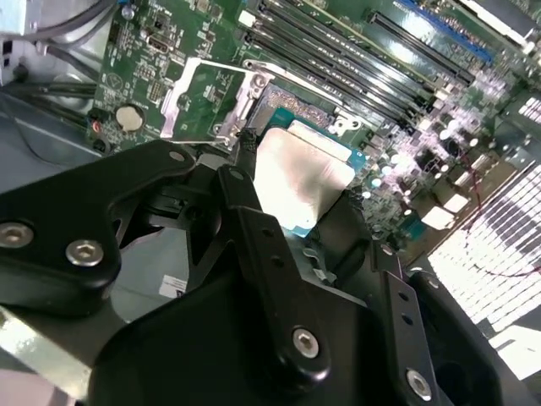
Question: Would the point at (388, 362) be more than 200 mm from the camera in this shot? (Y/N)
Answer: N.

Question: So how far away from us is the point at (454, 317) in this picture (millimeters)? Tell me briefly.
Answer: The point at (454, 317) appears at a camera distance of 96 mm.

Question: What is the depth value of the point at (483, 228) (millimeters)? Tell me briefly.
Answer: The point at (483, 228) appears at a camera distance of 259 mm.

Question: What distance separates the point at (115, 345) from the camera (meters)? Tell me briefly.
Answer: From the viewpoint of this photo, the point at (115, 345) is 0.056 m away.

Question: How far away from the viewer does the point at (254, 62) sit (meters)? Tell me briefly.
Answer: The point at (254, 62) lies at roughly 0.241 m from the camera.

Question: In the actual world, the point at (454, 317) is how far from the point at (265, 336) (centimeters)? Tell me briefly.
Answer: The distance from the point at (454, 317) to the point at (265, 336) is 6.5 cm.

